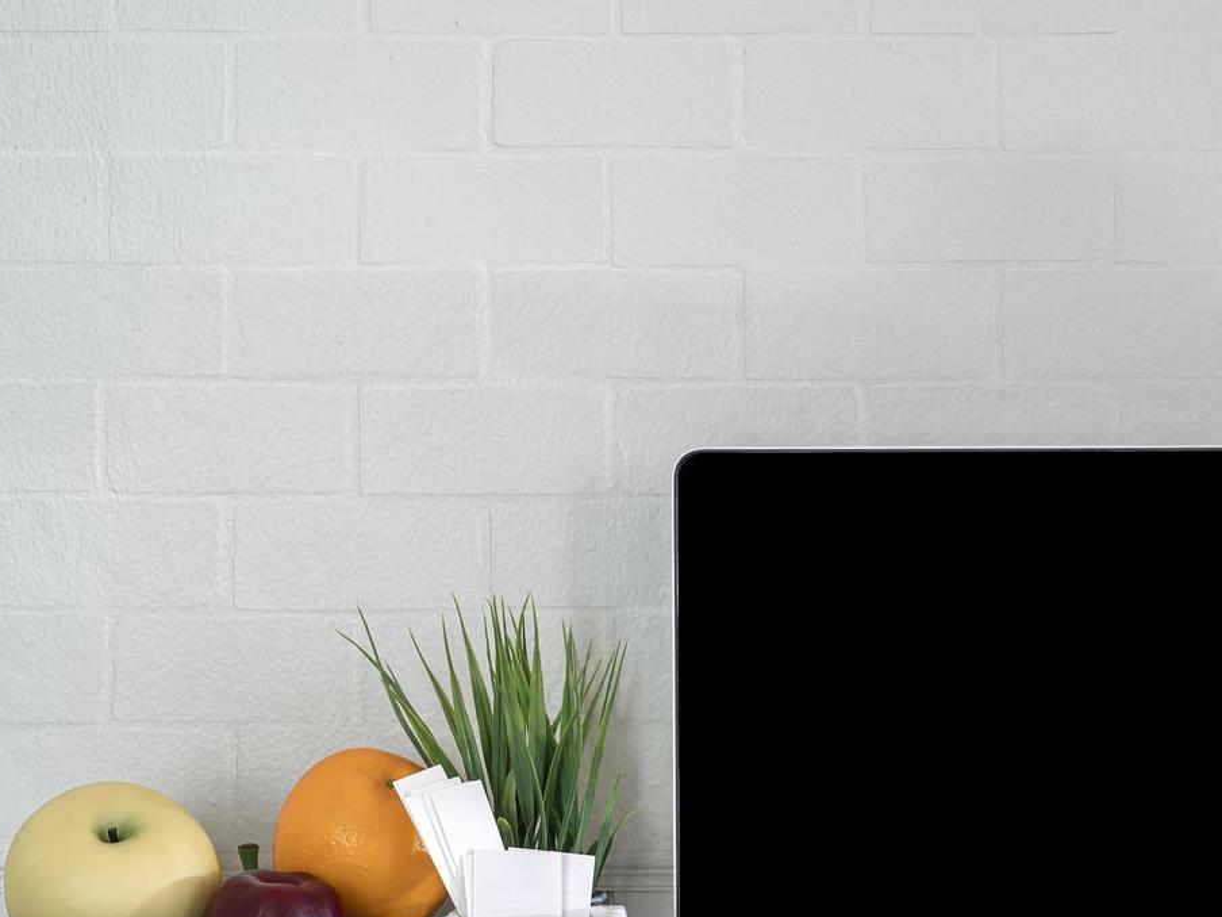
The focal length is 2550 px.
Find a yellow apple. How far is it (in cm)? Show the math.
Location: (110, 873)
Edge pixels: (6, 882), (219, 867)
Span in pixels = sqrt((219 - 6)**2 + (882 - 867)**2) = 214 px
Real span ~ 8.6 cm
Depth = focal length * real span / span in pixels = 2550 * 8.6 / 214 = 102.5 cm
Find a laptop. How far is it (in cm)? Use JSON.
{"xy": [1103, 805], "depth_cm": 105.7}
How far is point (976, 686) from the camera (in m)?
1.059
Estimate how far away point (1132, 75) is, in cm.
111.3
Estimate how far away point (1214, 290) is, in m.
1.114
